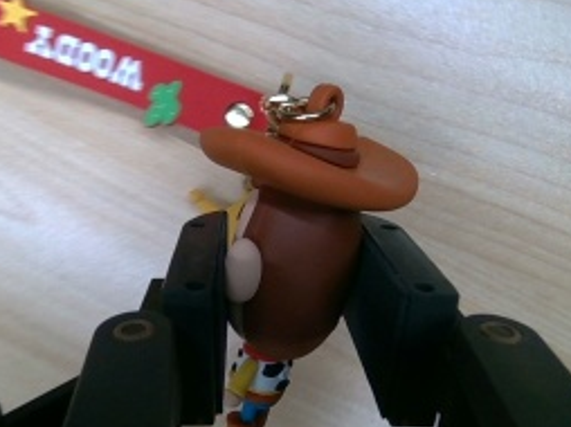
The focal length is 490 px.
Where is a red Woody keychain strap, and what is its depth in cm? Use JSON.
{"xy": [180, 95], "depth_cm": 14.2}
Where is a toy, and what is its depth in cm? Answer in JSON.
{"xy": [327, 174], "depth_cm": 7.6}
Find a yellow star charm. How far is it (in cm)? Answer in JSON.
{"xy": [16, 12], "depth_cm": 13.3}
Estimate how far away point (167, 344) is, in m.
0.07
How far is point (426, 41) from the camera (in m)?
0.14
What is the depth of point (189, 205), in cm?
15.0
